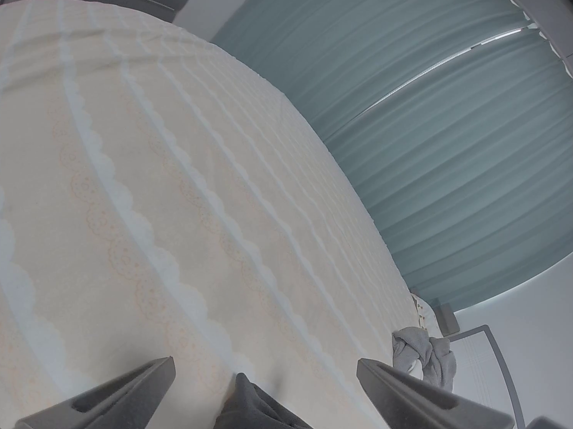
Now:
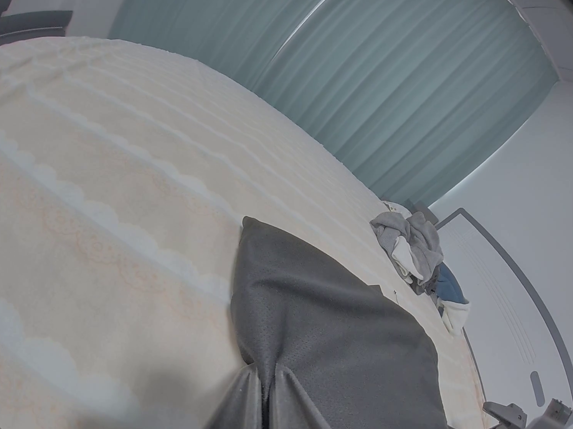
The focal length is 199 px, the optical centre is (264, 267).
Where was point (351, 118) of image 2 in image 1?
[410, 201]
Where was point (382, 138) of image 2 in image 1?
[433, 229]
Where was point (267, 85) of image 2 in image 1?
[341, 141]
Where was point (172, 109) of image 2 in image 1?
[223, 155]
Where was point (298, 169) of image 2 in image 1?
[339, 264]
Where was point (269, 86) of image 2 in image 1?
[343, 143]
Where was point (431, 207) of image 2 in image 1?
[457, 313]
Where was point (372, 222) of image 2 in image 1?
[395, 335]
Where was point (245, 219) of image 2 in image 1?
[239, 371]
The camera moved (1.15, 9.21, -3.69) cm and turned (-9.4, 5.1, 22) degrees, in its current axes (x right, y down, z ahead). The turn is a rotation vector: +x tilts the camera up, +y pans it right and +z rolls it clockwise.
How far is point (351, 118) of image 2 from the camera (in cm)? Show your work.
Match in image 1: (410, 201)
Lens distortion: too large to triangulate
Depth ≈ 115.0 cm
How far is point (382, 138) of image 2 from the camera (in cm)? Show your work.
Match in image 1: (433, 229)
Lens distortion: too large to triangulate
Depth ≈ 118.1 cm
